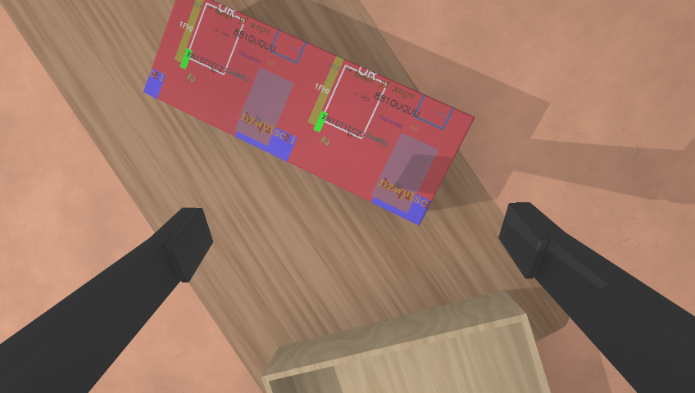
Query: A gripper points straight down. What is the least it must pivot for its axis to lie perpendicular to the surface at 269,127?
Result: Roughly 0 deg.
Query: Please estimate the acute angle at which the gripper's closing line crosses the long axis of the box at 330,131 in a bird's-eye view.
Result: Roughly 26 deg.
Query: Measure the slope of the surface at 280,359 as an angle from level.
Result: Roughly 90 deg.
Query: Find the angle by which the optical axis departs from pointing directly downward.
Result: Roughly 9 deg.
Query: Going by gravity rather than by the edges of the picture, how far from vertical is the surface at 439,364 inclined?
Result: Roughly 90 deg.
